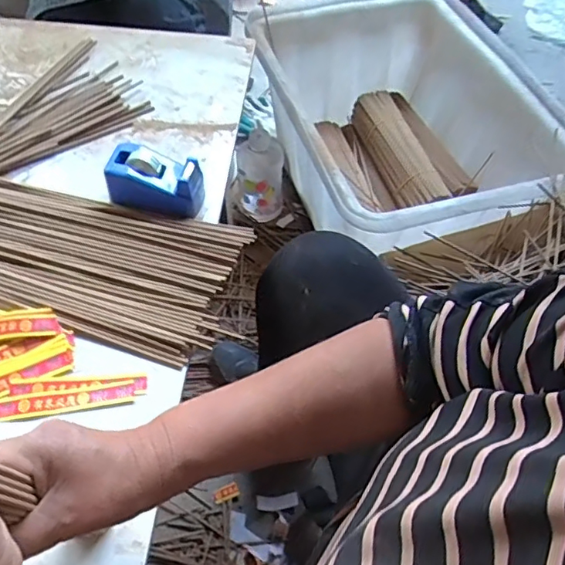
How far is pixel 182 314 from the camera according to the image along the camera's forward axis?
507 mm

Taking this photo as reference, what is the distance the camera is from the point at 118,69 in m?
0.730

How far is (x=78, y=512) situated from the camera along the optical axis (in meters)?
0.275

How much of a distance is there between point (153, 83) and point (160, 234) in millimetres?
266

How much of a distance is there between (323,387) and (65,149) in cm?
46.6

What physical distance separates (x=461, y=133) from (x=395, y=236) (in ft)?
1.133

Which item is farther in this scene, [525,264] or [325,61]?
[325,61]

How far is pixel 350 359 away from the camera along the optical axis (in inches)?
13.61

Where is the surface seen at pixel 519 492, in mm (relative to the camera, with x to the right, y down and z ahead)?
(89, 79, 207)

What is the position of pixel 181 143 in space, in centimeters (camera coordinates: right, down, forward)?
(-12.4, -16.9, 65.2)

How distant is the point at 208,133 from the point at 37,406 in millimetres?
377

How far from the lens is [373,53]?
3.725 feet

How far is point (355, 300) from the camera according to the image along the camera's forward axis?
0.530m

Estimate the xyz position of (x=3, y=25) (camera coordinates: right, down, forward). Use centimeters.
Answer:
(-41.6, -38.2, 78.1)

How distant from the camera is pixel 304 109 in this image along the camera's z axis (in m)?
1.225

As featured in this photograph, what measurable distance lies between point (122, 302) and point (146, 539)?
21.5cm

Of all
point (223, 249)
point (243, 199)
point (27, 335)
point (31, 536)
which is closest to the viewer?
point (31, 536)

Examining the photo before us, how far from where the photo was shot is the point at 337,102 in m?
1.240

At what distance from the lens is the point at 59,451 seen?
27.9cm

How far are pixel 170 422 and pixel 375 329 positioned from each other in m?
0.148

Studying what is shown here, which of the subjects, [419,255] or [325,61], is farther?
[325,61]

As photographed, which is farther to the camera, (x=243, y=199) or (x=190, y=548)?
(x=243, y=199)

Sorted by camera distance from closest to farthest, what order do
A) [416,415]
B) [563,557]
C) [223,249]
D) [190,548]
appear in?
[563,557], [416,415], [223,249], [190,548]
